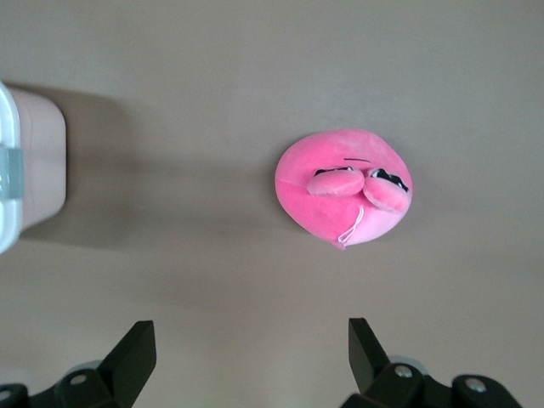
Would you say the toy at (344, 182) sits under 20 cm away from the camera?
No
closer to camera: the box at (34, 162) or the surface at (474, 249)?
The box at (34, 162)
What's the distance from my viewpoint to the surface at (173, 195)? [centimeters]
About 54.0 cm
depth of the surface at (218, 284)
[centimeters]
About 56.8 cm
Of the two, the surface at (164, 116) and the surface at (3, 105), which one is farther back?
The surface at (164, 116)
